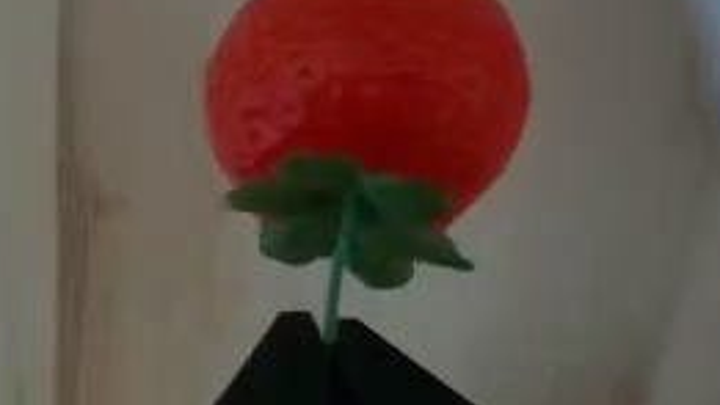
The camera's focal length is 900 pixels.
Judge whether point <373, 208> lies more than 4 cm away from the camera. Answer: yes
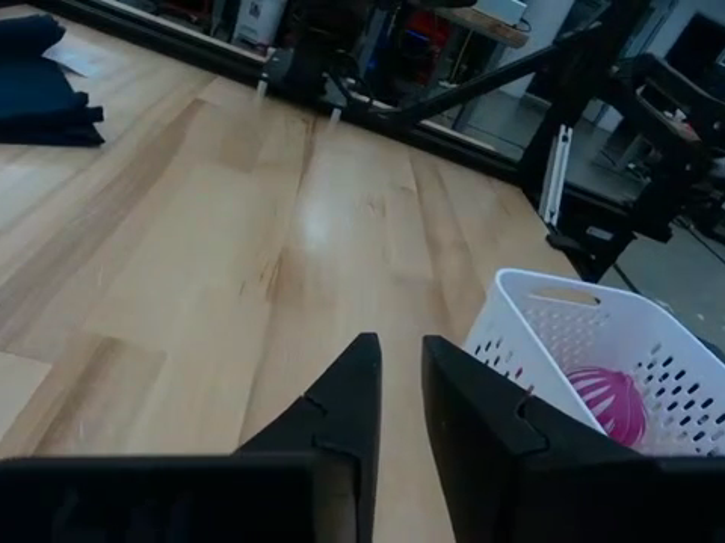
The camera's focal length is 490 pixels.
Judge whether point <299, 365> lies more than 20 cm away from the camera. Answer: yes
